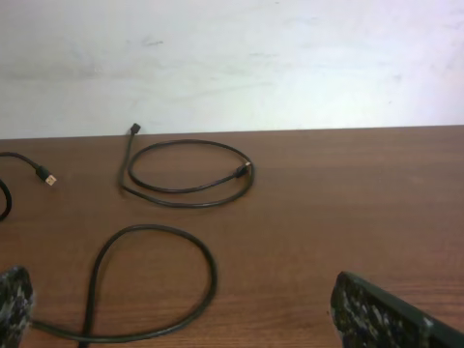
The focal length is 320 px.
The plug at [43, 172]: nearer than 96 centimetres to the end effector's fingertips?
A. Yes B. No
A
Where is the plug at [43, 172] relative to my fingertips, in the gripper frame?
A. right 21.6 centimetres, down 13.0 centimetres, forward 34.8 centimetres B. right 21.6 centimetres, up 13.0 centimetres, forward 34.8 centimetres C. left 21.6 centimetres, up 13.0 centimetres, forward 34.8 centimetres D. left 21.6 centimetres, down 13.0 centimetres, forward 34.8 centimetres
D
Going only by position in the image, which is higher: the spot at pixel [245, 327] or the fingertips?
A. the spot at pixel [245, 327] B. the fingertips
B
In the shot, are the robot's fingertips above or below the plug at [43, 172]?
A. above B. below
B
